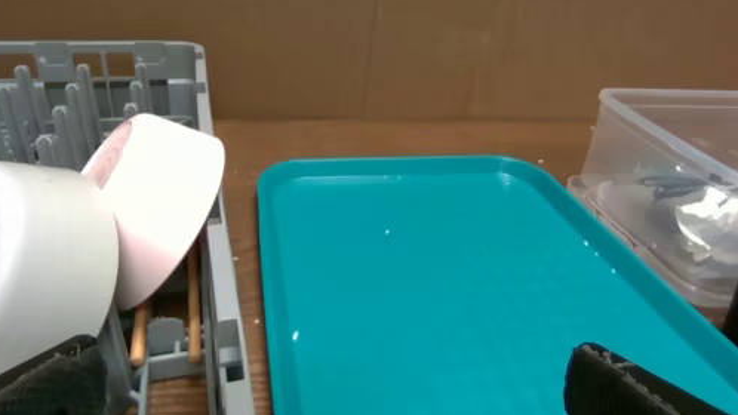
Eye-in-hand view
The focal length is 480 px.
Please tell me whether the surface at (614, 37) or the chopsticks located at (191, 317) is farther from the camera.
the surface at (614, 37)
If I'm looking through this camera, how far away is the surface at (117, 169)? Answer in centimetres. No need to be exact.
24 centimetres
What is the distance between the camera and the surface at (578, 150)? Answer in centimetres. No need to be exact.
62 centimetres
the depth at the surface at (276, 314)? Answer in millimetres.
321 millimetres
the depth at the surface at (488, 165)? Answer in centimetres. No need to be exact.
53 centimetres
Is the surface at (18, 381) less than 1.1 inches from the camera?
no
